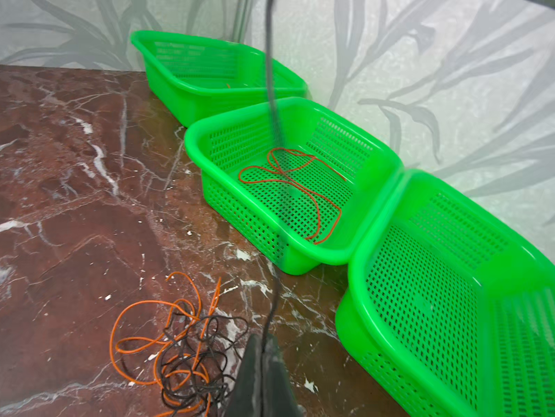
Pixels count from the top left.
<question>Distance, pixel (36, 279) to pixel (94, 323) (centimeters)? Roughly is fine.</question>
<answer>8 cm</answer>
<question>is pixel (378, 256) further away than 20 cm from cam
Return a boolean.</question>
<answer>true</answer>
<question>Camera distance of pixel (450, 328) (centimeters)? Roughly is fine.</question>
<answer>36 cm</answer>
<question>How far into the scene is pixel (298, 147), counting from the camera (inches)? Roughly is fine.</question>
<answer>22 in</answer>
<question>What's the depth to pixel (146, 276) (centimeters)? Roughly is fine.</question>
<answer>26 cm</answer>
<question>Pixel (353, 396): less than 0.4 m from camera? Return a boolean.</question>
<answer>true</answer>
